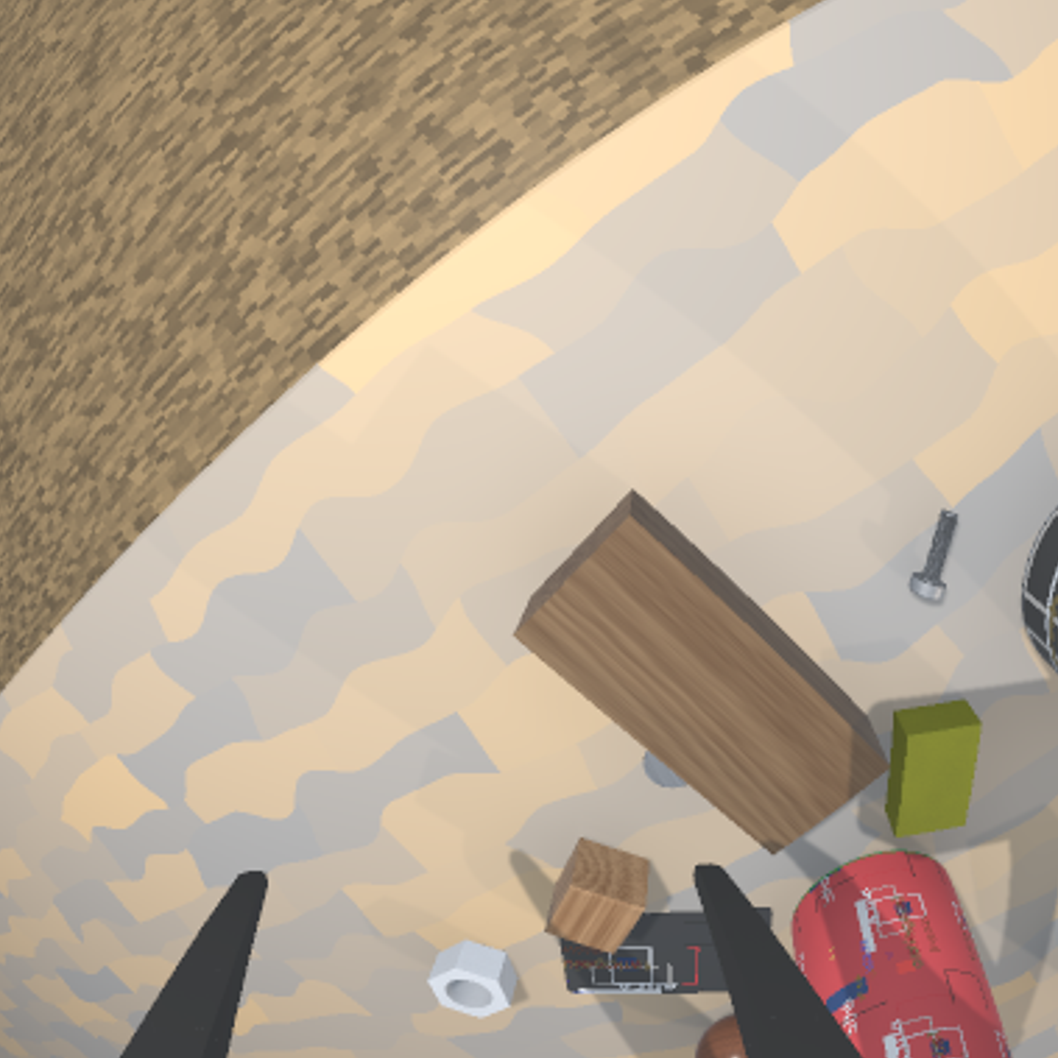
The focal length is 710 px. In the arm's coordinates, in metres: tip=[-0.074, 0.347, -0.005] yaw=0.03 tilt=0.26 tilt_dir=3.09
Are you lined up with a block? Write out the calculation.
Block: pixel (702, 676)
Spot straight below the gripper: (551, 674)
Gap right in the image ~ 0.045 m
Gap up in the image ~ 0.019 m
Image right, in the arm's axes = (cos(yaw), sin(yaw)) = (cos(0.03), sin(0.03)) = (1.000, 0.030)
Image up, in the arm's axes = (-sin(yaw), cos(yaw)) = (-0.030, 1.000)
Move = gap right * image right + gap up * image up = 0.045 * (1.000, 0.030) + 0.019 * (-0.030, 1.000) = (0.044, 0.020) m
Goal = tip + move = (-0.074, 0.347) + (0.044, 0.020) = (-0.030, 0.367) m
Length of the move = sqrt(0.044**2 + 0.020**2) = 0.048 m
Lined up (within 0.02 m)? 0.048 >= 0.02, so no
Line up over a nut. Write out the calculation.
Nut: pixel (475, 967)
Spot straight below the gripper: (551, 674)
Gap right in the image ~ -0.022 m
Gap up in the image ~ -0.137 m
Image right, in the arm's axes = (cos(yaw), sin(yaw)) = (cos(0.03), sin(0.03)) = (1.000, 0.030)
Image up, in the arm's axes = (-sin(yaw), cos(yaw)) = (-0.030, 1.000)
Move = gap right * image right + gap up * image up = -0.022 * (1.000, 0.030) + (-0.137) * (-0.030, 1.000) = (-0.018, -0.138) m
Goal = tip + move = (-0.074, 0.347) + (-0.018, -0.138) = (-0.092, 0.209) m
Length of the move = sqrt((-0.018)**2 + (-0.138)**2) = 0.139 m
Lined up before moving (within 0.02 m)? 0.139 >= 0.02, so no
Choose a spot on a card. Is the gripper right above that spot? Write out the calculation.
Card: pixel (651, 958)
Spot straight below the gripper: (551, 674)
Gap right in the image ~ 0.050 m
Gap up in the image ~ -0.131 m
Image right, in the arm's axes = (cos(yaw), sin(yaw)) = (cos(0.03), sin(0.03)) = (1.000, 0.030)
Image up, in the arm's axes = (-sin(yaw), cos(yaw)) = (-0.030, 1.000)
Move = gap right * image right + gap up * image up = 0.050 * (1.000, 0.030) + (-0.131) * (-0.030, 1.000) = (0.054, -0.130) m
Goal = tip + move = (-0.074, 0.347) + (0.054, -0.130) = (-0.020, 0.217) m
Length of the move = sqrt(0.054**2 + (-0.130)**2) = 0.141 m
Lined up (within 0.02 m)? 0.141 >= 0.02, so no
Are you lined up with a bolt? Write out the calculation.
Bolt: pixel (933, 559)
Spot straight below the gripper: (551, 674)
Gap right in the image ~ 0.113 m
Gap up in the image ~ 0.050 m
Image right, in the arm's axes = (cos(yaw), sin(yaw)) = (cos(0.03), sin(0.03)) = (1.000, 0.030)
Image up, in the arm's axes = (-sin(yaw), cos(yaw)) = (-0.030, 1.000)
Move = gap right * image right + gap up * image up = 0.113 * (1.000, 0.030) + 0.050 * (-0.030, 1.000) = (0.112, 0.053) m
Goal = tip + move = (-0.074, 0.347) + (0.112, 0.053) = (0.038, 0.400) m
Length of the move = sqrt(0.112**2 + 0.053**2) = 0.124 m
Lined up (within 0.02 m)? 0.124 >= 0.02, so no
